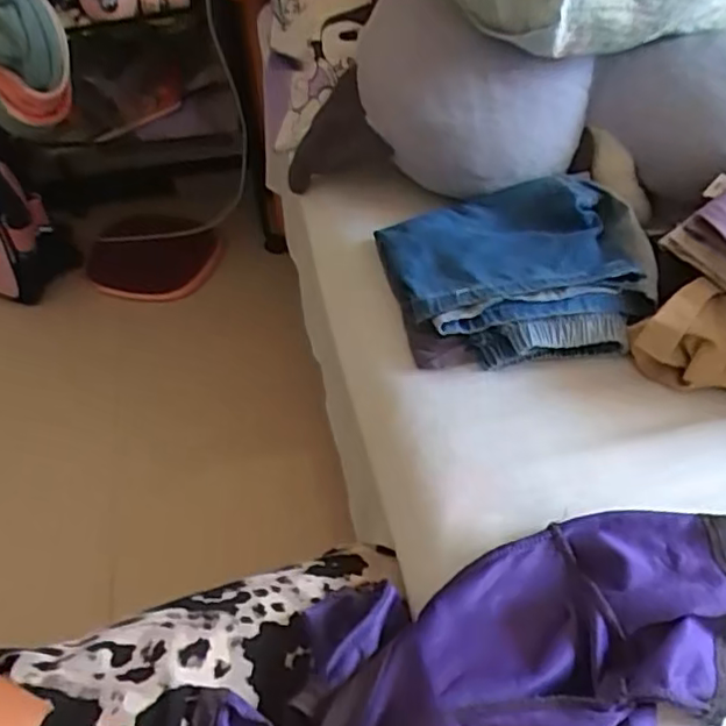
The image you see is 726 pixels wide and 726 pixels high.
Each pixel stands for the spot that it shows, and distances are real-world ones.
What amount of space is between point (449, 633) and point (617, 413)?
0.23 metres

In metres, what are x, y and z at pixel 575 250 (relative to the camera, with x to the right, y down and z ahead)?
(0.181, -0.096, 0.606)

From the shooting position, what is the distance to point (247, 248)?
5.215 feet

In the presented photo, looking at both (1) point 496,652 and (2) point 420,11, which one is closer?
(1) point 496,652

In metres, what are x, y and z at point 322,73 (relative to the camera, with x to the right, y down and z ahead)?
(-0.046, -0.330, 0.810)

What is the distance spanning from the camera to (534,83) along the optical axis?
65.4cm

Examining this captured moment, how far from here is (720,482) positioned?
20.38 inches

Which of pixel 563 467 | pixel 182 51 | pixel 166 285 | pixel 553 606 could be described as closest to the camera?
pixel 553 606

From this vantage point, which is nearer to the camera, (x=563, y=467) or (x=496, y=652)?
(x=496, y=652)

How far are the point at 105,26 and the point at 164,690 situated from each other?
3.433ft

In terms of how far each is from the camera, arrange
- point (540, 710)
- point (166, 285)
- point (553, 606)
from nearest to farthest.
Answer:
point (540, 710)
point (553, 606)
point (166, 285)

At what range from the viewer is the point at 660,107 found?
0.66 m

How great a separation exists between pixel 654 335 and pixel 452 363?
16.1 centimetres

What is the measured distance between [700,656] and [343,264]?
49.0 cm

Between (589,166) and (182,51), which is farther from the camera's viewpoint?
(182,51)

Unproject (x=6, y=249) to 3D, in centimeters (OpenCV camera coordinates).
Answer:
(-71.1, -22.6, 141.2)

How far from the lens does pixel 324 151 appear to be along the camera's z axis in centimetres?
76.0

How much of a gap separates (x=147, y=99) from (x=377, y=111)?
726 millimetres

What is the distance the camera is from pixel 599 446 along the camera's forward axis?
537 mm

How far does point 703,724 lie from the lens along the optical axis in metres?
0.41

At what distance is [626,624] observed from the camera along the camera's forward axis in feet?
1.40

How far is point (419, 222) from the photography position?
2.196ft

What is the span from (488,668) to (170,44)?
1.10 metres
